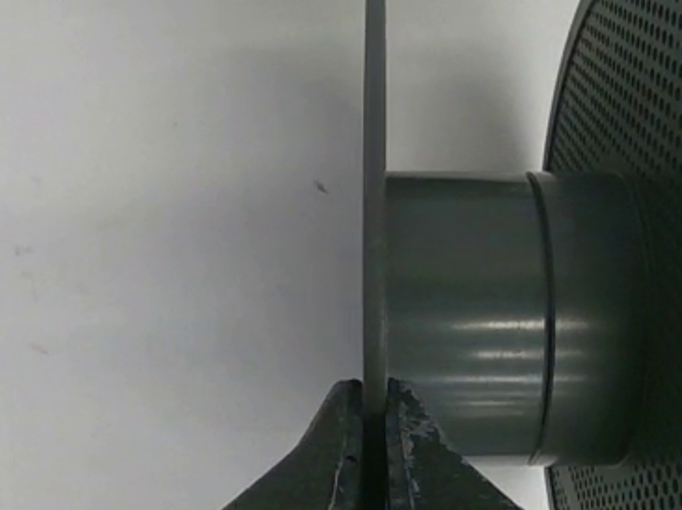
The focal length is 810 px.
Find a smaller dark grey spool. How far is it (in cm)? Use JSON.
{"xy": [517, 255], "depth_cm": 18.4}
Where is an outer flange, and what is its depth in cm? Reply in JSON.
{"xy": [658, 105], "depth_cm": 17.8}
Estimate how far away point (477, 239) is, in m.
0.185
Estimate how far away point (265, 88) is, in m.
0.322
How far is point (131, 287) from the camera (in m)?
0.323
